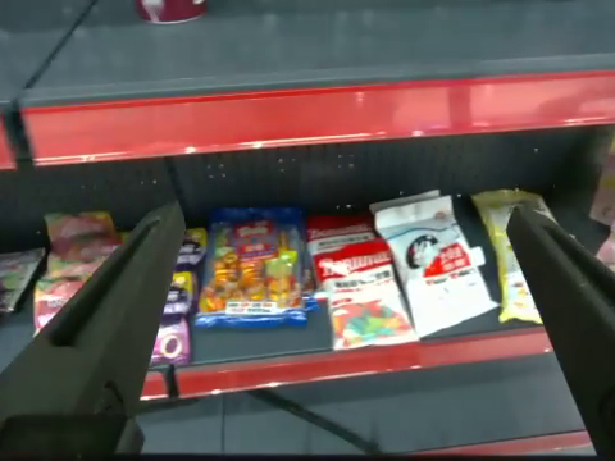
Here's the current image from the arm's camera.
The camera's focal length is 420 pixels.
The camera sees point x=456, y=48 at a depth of 13.3 inches.
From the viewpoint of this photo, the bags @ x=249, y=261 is 26.8 inches away.
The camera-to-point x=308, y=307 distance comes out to 25.5 inches.
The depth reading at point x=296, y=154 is 28.0 inches.
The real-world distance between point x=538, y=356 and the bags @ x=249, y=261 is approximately 30.3 inches.
